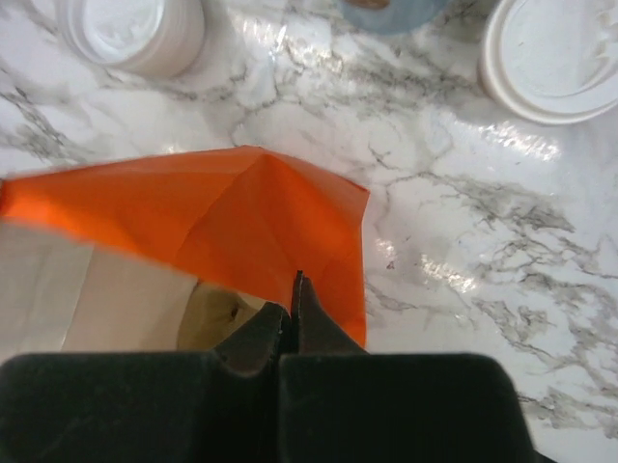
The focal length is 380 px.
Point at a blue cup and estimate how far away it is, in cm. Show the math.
Pixel: (404, 14)
Edges: (345, 17), (433, 17)
Span in pixels = 433 − 345 = 88 px
Actual span ≈ 6.9 cm
Distance from the camera = focal length × actual span ÷ span in pixels = 380 × 6.9 ÷ 88 = 29.8 cm
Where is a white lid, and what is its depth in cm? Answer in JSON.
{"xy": [550, 50], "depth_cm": 20.2}
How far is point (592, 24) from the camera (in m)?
0.195
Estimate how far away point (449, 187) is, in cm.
32.6
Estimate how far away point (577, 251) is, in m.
0.319
